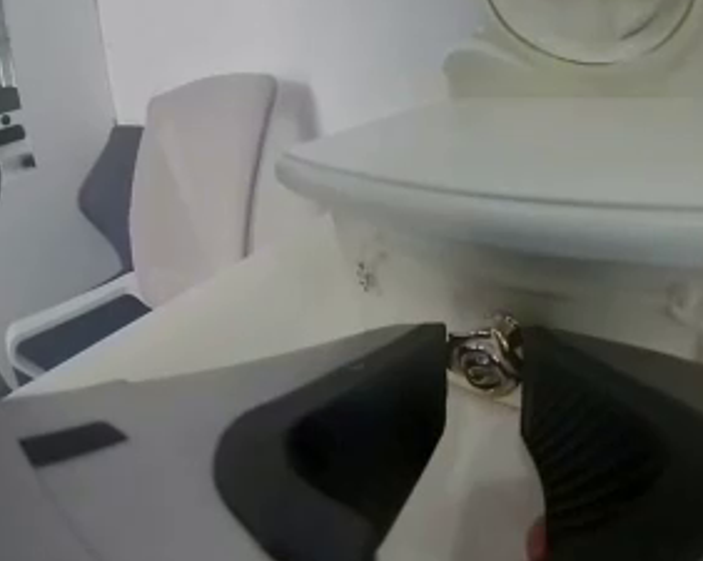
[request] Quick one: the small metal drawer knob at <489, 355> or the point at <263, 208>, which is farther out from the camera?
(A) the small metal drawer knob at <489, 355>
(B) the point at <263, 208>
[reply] (B)
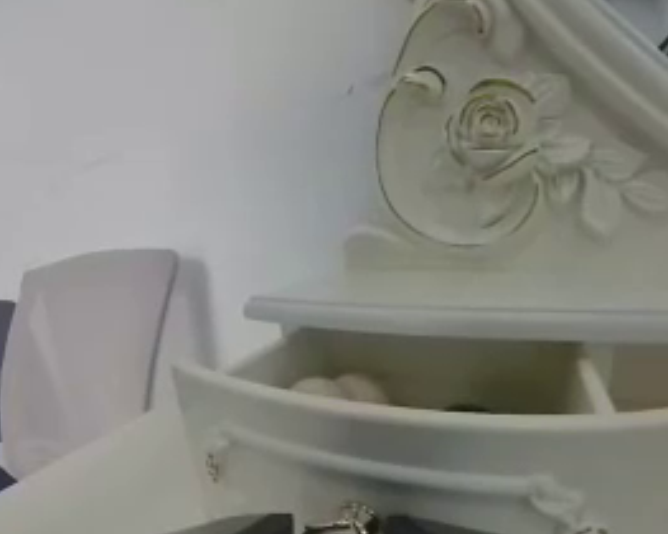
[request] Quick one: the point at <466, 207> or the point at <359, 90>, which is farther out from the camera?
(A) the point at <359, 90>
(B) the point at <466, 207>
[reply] (A)
